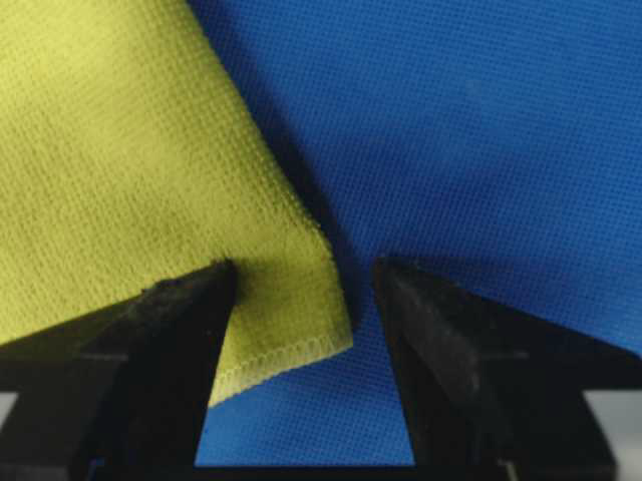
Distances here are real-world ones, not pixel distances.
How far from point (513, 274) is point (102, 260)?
0.349 feet

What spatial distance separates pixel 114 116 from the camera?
6.17 inches

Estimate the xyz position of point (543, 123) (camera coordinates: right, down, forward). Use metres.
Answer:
(0.057, -0.032, 0.165)

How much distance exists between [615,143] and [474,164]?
0.115 ft

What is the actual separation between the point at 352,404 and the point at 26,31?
0.408 ft

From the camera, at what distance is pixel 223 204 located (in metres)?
0.156

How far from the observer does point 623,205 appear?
16.4 centimetres

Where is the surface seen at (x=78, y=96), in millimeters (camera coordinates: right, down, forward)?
(-58, -37, 158)

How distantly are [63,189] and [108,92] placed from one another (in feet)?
0.085

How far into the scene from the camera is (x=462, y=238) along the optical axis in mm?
168

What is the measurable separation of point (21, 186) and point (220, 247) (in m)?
0.050

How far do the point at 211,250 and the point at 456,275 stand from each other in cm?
6.4

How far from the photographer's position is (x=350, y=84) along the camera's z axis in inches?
6.63

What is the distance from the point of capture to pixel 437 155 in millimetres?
167

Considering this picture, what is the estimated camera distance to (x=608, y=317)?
165 millimetres

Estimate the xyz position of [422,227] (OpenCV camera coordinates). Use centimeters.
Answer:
(2.7, -0.6, 16.8)

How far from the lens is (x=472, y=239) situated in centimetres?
16.7

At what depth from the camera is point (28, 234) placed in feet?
0.520
